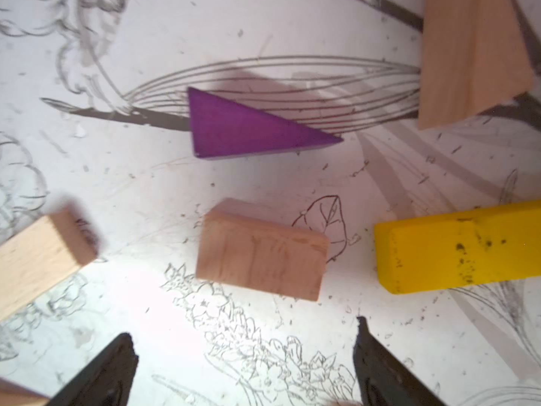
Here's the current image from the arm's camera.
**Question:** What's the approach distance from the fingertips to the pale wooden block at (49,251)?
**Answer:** 3.7 cm.

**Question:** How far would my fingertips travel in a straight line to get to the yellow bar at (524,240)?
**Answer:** 13.1 cm.

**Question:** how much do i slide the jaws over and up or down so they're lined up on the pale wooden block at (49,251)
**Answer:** 9.5 cm to the left, 1.4 cm up.

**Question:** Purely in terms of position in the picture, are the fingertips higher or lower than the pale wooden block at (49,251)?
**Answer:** Lower.

